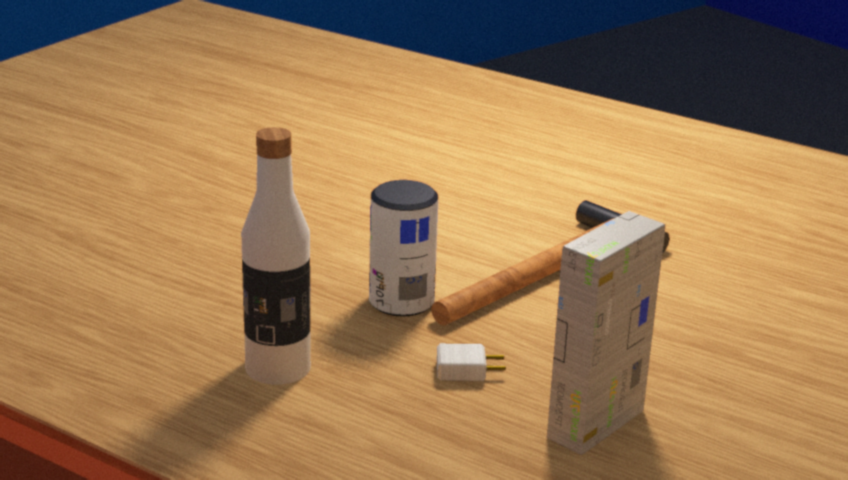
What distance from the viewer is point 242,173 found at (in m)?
1.680

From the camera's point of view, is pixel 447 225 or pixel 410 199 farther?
pixel 447 225

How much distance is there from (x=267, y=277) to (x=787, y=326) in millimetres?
527

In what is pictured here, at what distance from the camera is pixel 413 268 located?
1.353 meters

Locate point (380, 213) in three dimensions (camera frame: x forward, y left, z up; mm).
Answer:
(1335, 41, 25)

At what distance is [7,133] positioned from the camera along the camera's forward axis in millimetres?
1770

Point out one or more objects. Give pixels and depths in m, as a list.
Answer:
- can (403, 247): 1.341 m
- box (604, 330): 1.136 m

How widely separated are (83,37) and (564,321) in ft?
4.002

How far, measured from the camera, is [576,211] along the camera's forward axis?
1.572 m

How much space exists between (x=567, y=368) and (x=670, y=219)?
49.2 cm

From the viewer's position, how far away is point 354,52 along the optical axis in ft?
6.866

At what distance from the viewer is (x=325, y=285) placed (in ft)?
4.701

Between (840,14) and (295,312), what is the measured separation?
158.59 inches

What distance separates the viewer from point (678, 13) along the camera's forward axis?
519.2cm

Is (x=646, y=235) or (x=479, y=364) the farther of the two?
(x=479, y=364)

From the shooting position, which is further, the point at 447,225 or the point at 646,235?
the point at 447,225

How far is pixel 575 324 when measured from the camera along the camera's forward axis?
1.133 m

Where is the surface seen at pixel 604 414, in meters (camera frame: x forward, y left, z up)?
(1.184, -0.153, -0.148)
